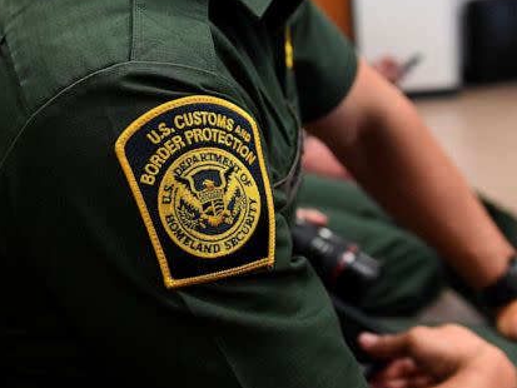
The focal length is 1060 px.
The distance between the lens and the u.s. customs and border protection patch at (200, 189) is 563 mm.
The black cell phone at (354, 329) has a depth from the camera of 848 mm.
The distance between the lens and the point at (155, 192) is 561 mm.
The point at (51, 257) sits 579 mm from the camera.
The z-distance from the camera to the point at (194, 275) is 567 mm.
